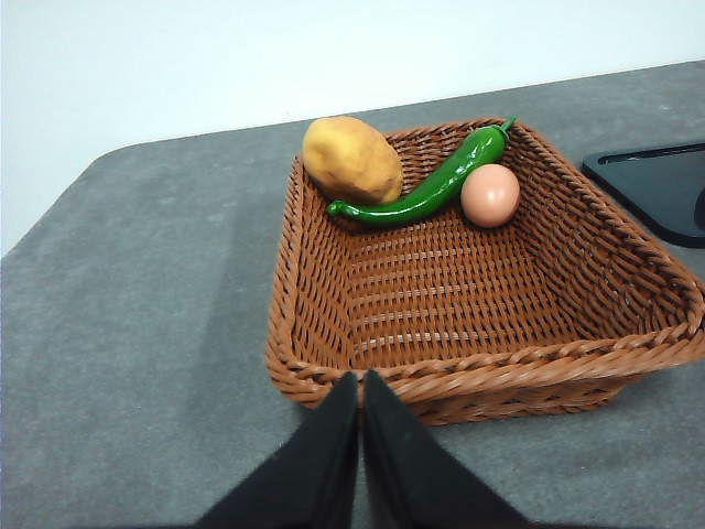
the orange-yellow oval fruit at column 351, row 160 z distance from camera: 35.7 cm
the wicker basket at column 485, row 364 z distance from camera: 19.9 cm
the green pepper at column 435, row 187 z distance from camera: 39.3 cm
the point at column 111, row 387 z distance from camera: 30.0 cm
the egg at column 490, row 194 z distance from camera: 36.0 cm
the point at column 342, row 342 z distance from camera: 28.8 cm
